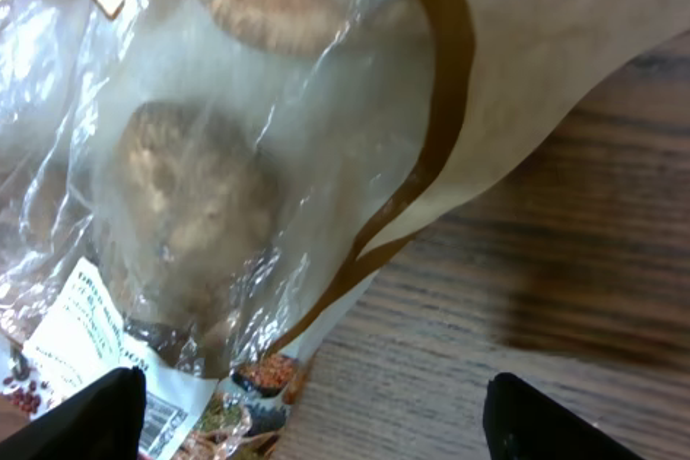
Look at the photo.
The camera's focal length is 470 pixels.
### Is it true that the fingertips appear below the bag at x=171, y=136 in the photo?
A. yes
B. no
A

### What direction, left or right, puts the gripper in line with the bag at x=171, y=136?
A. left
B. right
A

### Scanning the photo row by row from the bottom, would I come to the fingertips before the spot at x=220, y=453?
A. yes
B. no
B

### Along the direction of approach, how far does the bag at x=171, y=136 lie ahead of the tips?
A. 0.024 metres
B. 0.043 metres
A

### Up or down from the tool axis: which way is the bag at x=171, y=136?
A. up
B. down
A

